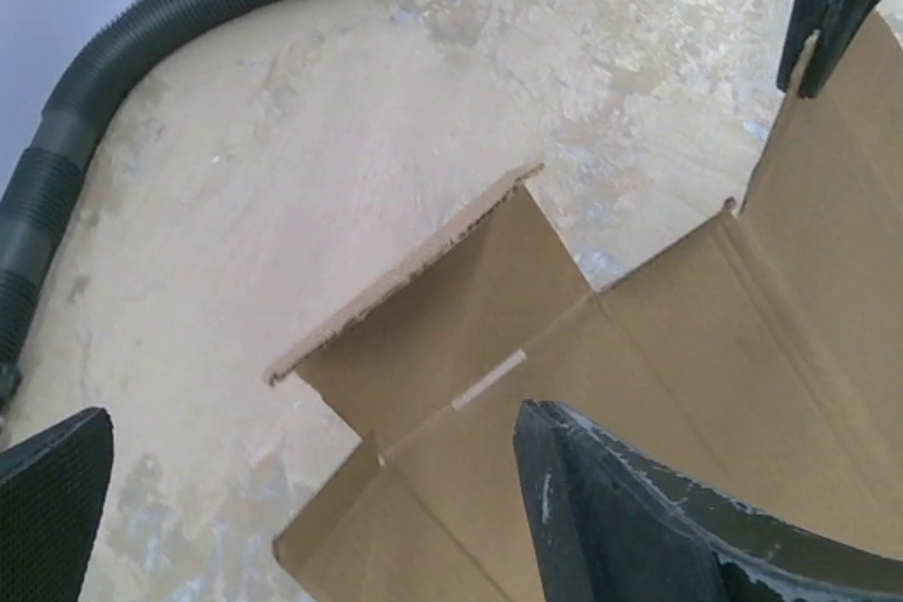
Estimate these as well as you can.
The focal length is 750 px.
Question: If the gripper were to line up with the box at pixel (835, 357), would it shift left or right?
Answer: right

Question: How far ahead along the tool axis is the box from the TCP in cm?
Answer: 7.3 cm

